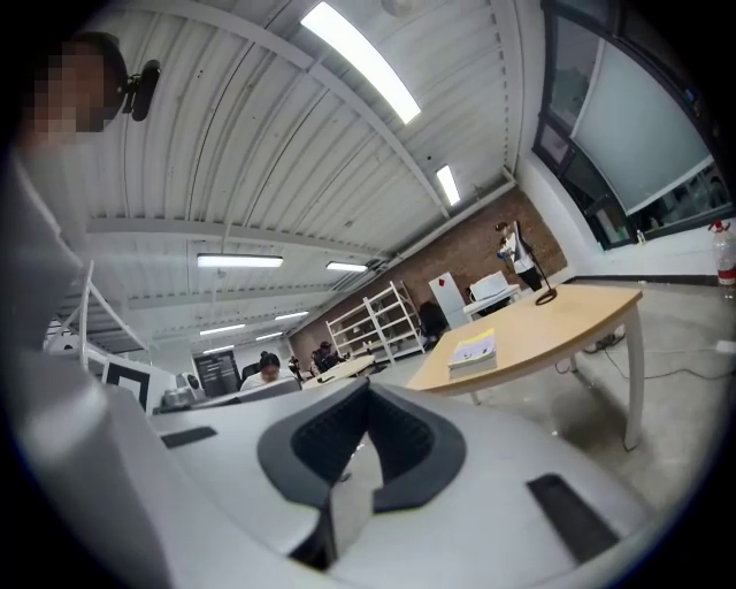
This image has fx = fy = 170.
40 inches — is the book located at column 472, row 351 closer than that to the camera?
yes
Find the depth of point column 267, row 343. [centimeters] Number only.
532.1
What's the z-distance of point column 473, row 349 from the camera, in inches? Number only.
25.4
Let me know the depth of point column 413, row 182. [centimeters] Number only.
249.8
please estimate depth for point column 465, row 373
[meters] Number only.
0.572
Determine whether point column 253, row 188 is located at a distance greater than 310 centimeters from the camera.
no
